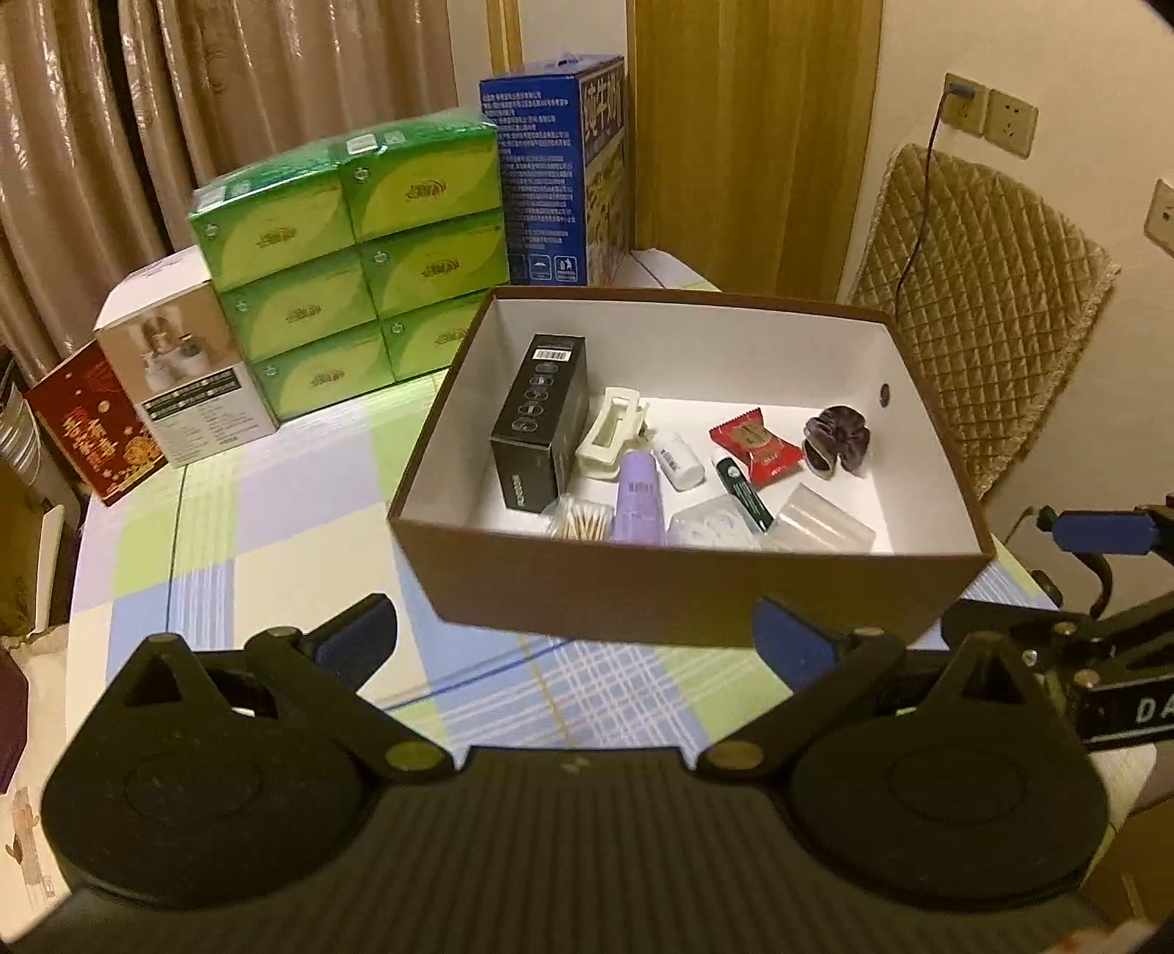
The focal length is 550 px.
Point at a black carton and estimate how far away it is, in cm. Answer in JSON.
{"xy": [540, 425], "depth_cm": 36.9}
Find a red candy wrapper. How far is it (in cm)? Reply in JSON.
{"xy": [768, 455], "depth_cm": 41.7}
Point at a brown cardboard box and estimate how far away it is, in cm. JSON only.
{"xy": [706, 356], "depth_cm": 45.5}
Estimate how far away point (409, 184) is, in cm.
39.0
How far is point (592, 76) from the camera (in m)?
0.408
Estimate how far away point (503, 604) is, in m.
0.322
